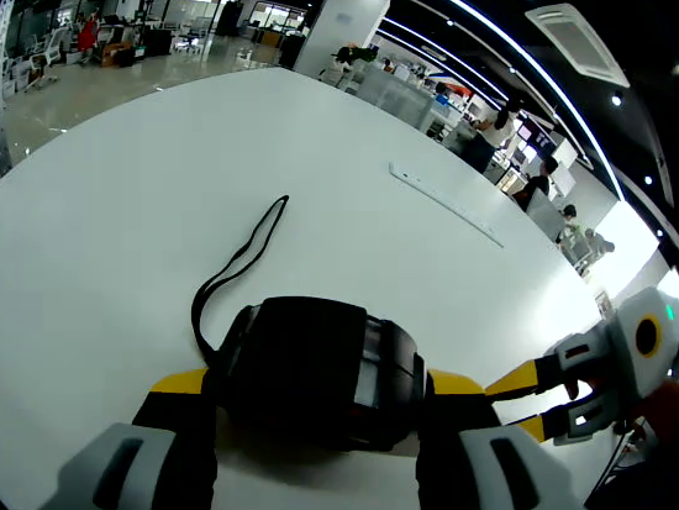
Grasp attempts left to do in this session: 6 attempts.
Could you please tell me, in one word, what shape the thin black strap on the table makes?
Loop
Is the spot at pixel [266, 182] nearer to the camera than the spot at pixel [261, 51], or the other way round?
The spot at pixel [266, 182].
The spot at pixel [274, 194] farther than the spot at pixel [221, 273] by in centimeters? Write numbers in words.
Nine centimetres.
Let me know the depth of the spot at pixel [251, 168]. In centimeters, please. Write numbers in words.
Twenty-seven centimetres.
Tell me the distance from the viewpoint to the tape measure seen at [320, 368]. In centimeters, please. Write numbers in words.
Seven centimetres.
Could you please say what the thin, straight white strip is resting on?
The thin white strip is on the white table.
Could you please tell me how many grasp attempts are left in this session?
There are 6 attempts left in this session.
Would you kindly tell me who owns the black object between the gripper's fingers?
Sorry, the photo can't show that.
